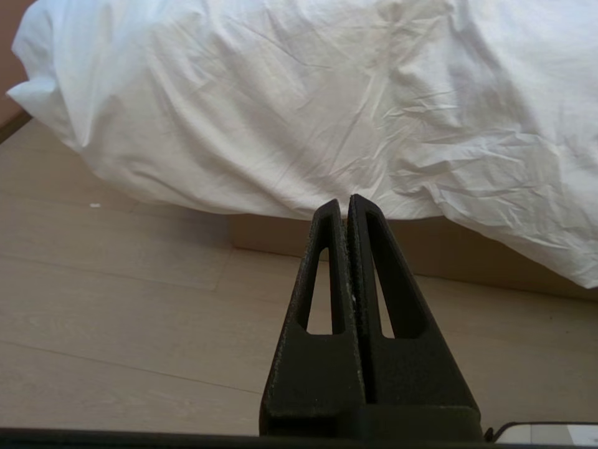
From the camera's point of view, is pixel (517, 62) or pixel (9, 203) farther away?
Pixel (9, 203).

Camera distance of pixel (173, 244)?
102.0 cm.

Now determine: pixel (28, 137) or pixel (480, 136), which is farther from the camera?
Pixel (28, 137).

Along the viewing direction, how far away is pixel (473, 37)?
47.1 cm.

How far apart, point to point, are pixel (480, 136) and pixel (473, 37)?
11.5 cm.

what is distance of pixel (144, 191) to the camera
67.9 cm.

